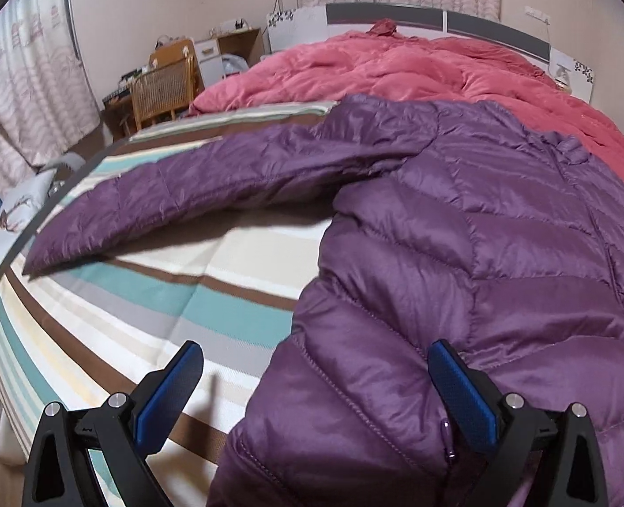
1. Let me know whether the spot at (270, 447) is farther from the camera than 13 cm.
No
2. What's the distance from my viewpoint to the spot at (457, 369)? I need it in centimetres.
7.9 cm
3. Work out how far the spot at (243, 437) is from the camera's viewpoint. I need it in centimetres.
8.7 cm
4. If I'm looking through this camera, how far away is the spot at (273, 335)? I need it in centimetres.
14.0 cm
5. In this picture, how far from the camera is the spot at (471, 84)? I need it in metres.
0.471 m
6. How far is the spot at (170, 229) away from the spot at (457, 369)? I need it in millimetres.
234 mm
